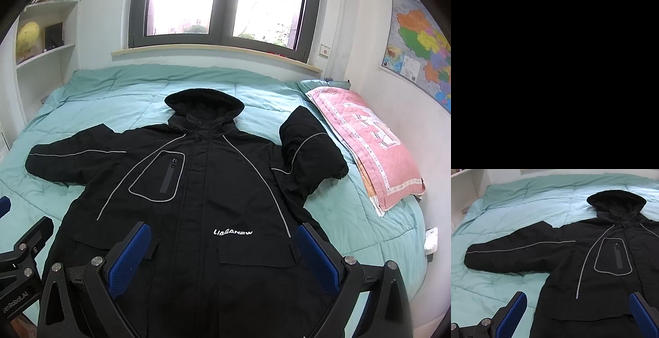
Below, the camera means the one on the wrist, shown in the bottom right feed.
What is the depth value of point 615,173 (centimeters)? About 79.0 cm.
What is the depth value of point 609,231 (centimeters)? About 45.0 cm.
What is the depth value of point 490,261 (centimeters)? About 41.4 cm.
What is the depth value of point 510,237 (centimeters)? About 49.7 cm.
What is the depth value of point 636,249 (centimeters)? About 36.3 cm.
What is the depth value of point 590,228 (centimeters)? About 47.7 cm.
